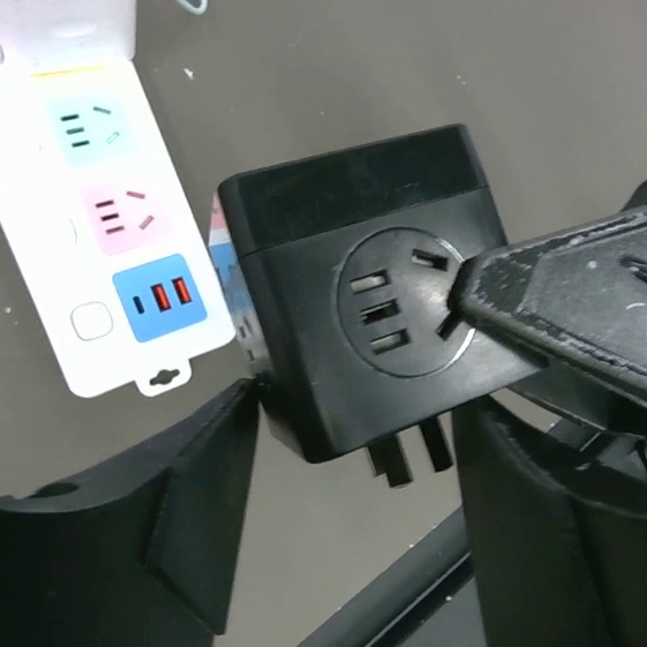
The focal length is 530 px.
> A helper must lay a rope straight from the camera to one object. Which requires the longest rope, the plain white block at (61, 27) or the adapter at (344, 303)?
the plain white block
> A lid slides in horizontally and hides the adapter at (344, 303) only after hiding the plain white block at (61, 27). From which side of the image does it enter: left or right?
left
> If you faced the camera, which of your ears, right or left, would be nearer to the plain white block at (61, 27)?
right
